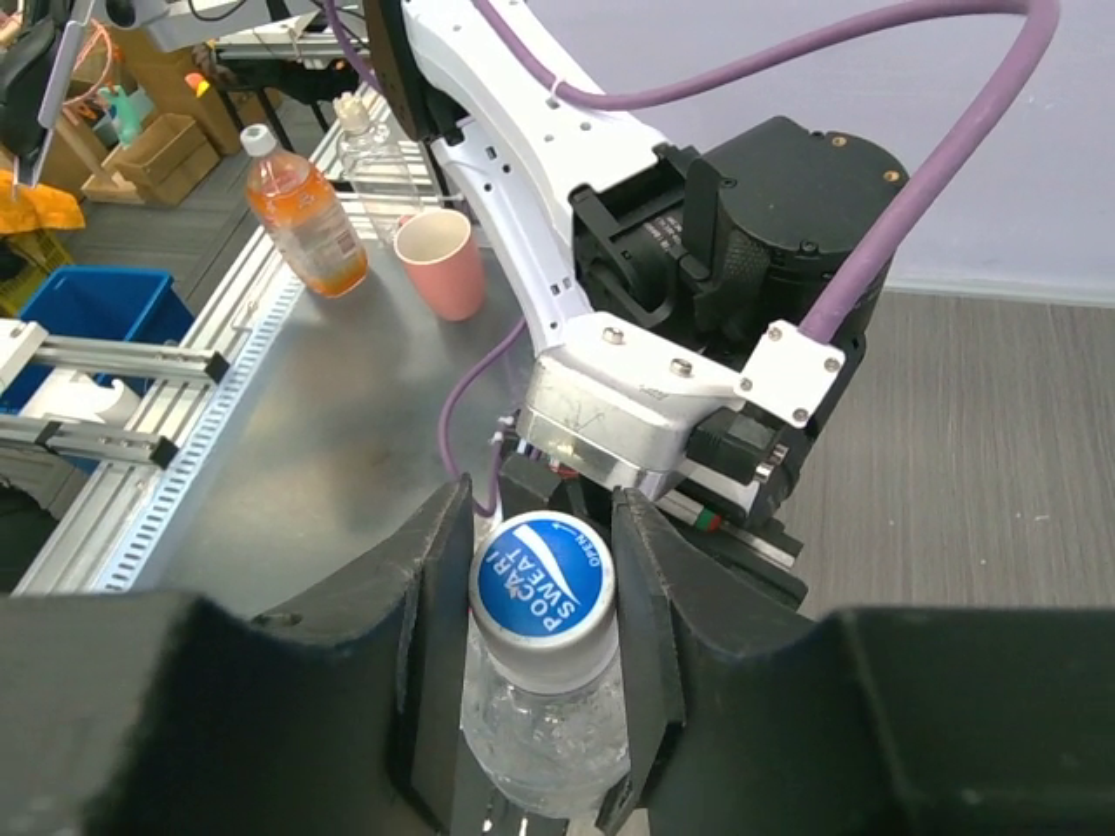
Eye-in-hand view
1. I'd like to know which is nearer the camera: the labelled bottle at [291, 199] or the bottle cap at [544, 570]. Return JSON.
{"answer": "bottle cap"}
